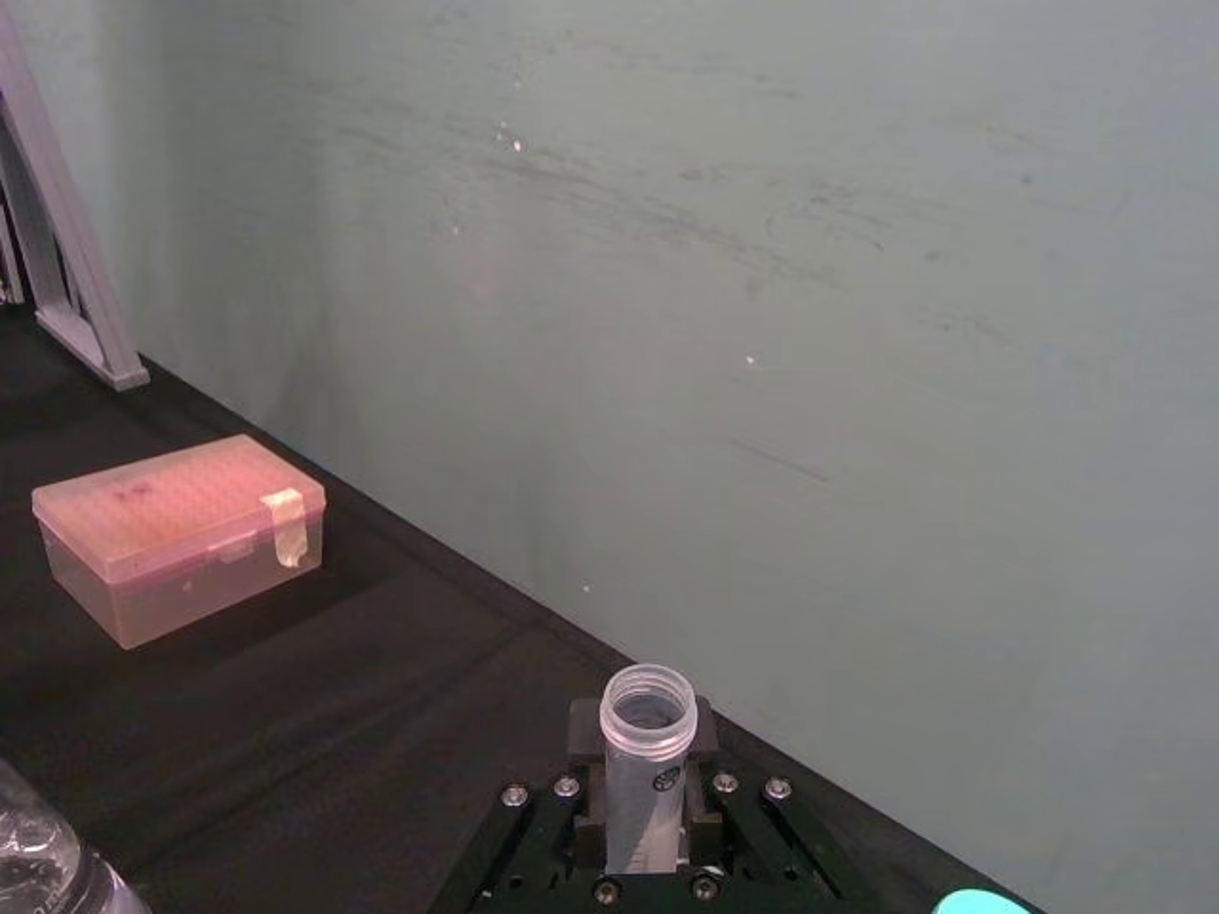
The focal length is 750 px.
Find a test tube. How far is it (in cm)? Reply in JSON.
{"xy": [650, 713], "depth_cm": 14.9}
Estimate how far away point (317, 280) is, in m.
1.057
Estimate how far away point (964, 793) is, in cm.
73.4
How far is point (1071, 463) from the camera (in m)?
0.587
